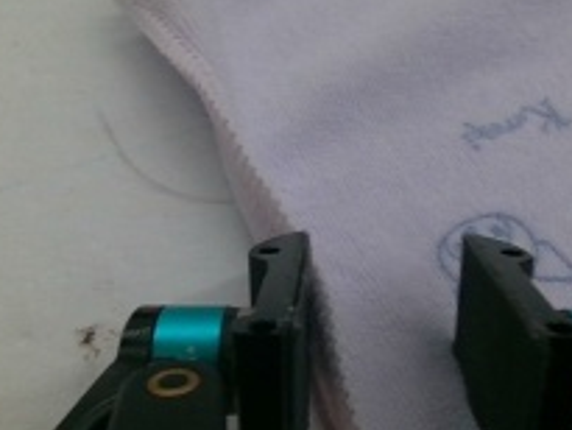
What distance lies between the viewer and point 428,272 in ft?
0.33

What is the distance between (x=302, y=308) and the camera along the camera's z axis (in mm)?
79

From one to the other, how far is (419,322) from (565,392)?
31mm

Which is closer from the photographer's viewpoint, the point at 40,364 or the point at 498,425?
the point at 498,425

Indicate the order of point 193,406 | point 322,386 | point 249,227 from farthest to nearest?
point 249,227 > point 322,386 > point 193,406

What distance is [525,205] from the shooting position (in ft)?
0.40

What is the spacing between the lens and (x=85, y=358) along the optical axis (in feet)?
0.34

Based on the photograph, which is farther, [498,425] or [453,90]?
[453,90]

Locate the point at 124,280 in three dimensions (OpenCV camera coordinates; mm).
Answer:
(-30, 12, 113)

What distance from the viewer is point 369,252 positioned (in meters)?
0.10

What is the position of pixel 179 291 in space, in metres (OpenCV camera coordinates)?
(-0.019, 0.014, 0.112)

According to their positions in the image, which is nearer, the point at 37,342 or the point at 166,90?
the point at 37,342

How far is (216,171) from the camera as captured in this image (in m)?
0.13

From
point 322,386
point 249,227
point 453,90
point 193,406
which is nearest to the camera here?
point 193,406

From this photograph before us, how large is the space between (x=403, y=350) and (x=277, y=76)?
69 millimetres

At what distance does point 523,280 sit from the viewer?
78 mm

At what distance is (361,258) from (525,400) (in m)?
0.04

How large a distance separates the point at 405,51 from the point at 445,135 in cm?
2.6

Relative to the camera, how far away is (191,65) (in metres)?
0.13

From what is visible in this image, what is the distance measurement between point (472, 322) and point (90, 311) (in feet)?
0.22

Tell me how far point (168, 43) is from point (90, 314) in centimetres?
6.0

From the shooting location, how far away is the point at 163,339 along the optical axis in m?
0.07

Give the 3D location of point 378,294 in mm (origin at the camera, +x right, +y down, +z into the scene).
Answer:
(15, 13, 97)
